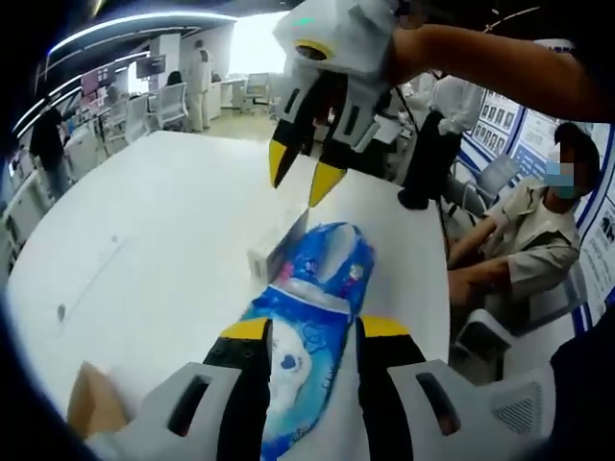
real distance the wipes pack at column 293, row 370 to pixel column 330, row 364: 37 millimetres
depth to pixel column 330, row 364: 167 millimetres
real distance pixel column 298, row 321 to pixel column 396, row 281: 175 millimetres
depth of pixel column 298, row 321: 197 millimetres
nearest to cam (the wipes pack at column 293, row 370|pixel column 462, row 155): the wipes pack at column 293, row 370
